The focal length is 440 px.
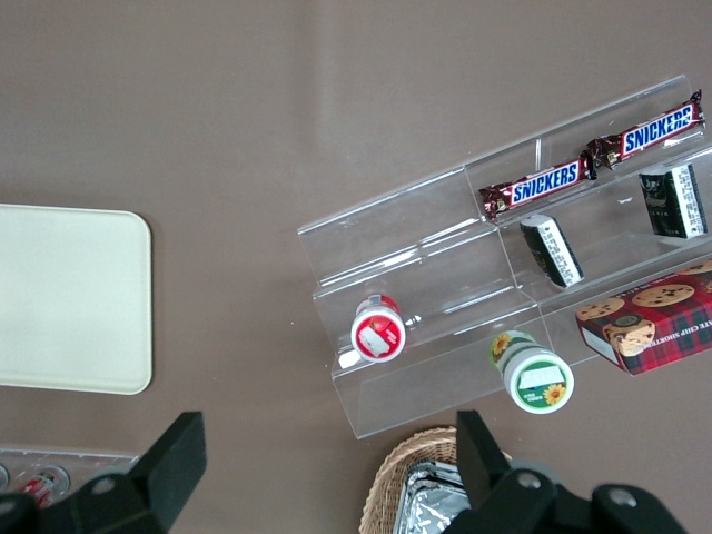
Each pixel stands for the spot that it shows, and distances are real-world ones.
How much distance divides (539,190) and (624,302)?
0.483 feet

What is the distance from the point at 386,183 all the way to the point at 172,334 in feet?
1.173

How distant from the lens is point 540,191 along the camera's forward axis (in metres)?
0.482

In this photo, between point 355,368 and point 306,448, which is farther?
point 306,448

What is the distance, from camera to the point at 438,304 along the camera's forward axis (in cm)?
58.6

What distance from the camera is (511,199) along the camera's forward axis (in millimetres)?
487

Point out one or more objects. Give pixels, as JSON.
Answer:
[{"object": "tray", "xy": [67, 298]}]

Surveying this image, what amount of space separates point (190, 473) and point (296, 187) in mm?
471

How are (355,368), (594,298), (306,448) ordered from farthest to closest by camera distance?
(306,448) > (355,368) > (594,298)

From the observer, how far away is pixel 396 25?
53.9cm

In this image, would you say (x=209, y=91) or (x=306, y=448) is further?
(x=306, y=448)

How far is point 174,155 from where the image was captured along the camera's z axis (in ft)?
1.892

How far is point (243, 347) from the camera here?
608mm

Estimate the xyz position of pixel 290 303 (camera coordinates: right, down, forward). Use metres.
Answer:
(-0.097, 0.053, 0.596)

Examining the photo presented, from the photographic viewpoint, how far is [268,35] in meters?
0.547

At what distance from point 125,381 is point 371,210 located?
1.376 ft

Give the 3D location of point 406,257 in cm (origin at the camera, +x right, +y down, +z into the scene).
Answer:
(5.7, -0.8, 57.3)

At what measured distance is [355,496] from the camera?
2.081 feet
